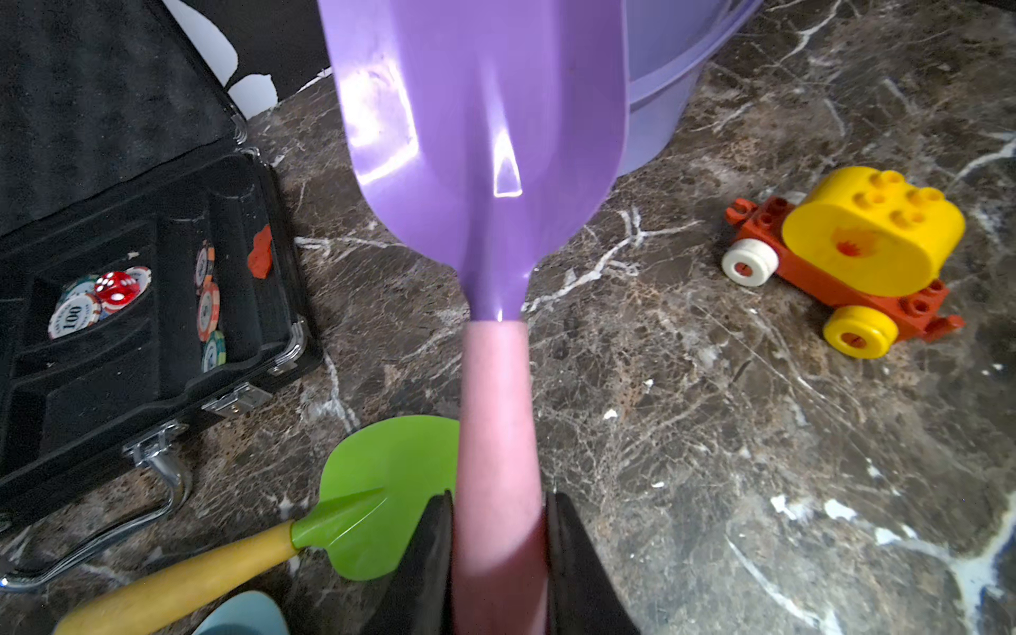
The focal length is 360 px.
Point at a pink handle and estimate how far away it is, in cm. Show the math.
Position in the image: (499, 547)
Endpoints: (457, 477), (540, 477)
Apparent span = 540 - 457 = 83 px
Physical span ~ 1.8 cm
Depth = focal length * physical span / apparent span = 360 * 1.8 / 83 = 7.8 cm
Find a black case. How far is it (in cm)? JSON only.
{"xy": [132, 173], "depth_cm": 29.4}
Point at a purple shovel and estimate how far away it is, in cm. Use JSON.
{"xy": [484, 104], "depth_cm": 9.3}
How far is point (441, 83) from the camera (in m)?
0.093
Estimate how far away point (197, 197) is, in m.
0.304
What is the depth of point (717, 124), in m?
0.298
